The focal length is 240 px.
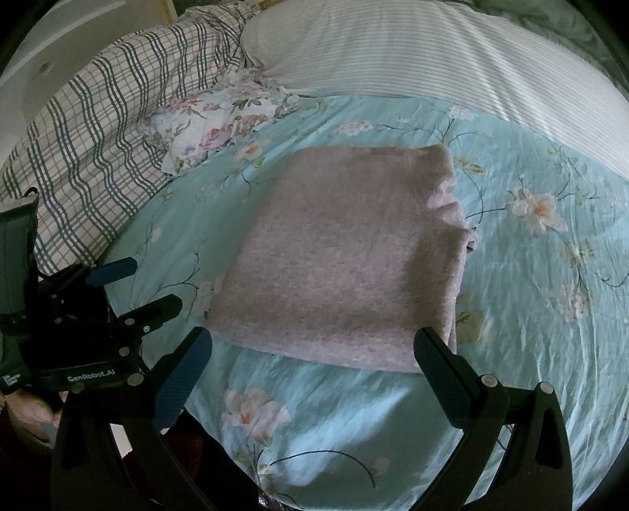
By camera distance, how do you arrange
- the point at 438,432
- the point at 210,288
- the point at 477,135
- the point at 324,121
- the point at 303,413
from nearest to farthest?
the point at 438,432, the point at 303,413, the point at 210,288, the point at 477,135, the point at 324,121

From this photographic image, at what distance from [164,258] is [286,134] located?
37.2cm

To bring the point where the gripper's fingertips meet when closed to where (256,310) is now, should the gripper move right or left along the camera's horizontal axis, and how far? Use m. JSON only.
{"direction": "left", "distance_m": 0.049}

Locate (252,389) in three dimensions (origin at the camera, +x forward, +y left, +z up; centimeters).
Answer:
(18.5, 5.2, -11.2)

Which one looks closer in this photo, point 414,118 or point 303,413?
point 303,413

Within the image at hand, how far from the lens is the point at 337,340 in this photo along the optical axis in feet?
0.56

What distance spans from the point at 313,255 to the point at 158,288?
235 millimetres

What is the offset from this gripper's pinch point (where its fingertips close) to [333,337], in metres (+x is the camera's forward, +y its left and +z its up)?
(0.043, -0.014, -0.020)

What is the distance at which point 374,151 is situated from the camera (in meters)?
0.32

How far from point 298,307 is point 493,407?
0.530 feet

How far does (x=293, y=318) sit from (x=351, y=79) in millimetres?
602

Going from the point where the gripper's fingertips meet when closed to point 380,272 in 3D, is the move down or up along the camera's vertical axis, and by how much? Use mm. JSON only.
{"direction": "up", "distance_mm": 26}

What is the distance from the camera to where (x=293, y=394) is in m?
0.18

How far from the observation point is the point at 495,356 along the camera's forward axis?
146 millimetres

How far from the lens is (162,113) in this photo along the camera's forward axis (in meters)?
0.48

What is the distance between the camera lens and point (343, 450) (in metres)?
0.14

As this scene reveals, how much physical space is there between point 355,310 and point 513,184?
32.8 cm

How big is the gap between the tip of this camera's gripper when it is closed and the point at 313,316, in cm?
5.9

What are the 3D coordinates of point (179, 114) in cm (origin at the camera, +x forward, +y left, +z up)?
(49.0, 35.7, 39.1)

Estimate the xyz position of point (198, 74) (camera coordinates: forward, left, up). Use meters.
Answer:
(0.513, 0.346, 0.564)

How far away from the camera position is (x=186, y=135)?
0.51m

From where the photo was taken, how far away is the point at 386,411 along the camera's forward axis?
15.5 centimetres

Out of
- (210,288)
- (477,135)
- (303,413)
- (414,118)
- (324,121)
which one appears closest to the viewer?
(303,413)

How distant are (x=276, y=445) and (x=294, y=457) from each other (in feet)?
0.06

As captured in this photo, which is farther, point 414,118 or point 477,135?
point 414,118

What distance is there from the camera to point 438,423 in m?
0.13
